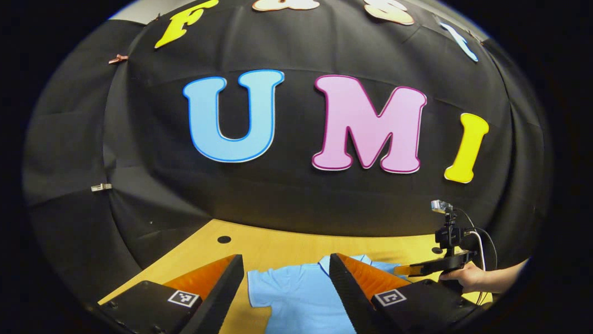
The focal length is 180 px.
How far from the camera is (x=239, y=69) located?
436 millimetres

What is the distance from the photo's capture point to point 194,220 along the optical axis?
673 mm

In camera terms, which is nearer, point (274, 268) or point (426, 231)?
point (274, 268)

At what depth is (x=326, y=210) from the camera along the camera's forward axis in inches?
23.06

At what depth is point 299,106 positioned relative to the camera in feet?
1.524

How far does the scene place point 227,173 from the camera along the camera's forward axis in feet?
1.836

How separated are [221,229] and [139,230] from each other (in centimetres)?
44.1

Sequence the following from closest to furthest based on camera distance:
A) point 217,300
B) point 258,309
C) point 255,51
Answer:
point 217,300, point 258,309, point 255,51

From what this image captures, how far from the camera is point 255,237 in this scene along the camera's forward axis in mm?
624

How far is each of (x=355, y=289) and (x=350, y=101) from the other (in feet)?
1.583

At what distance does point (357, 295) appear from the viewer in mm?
70

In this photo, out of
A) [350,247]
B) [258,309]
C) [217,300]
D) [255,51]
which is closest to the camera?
[217,300]

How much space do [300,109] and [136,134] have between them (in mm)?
723

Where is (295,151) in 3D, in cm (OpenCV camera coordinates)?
(-0.3, -5.0, 51.1)

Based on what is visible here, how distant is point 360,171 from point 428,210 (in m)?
0.369

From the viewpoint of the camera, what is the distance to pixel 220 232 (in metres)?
0.624

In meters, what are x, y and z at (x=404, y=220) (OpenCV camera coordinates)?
(0.425, 0.226, 0.569)

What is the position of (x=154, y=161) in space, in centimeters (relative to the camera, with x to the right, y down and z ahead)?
(-58.3, -3.9, 56.5)

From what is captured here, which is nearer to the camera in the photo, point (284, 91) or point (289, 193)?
point (284, 91)

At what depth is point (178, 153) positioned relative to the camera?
0.540 meters

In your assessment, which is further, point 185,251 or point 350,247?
point 350,247

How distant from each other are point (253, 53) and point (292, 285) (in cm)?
75.5

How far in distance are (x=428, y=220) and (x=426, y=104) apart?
0.508 metres
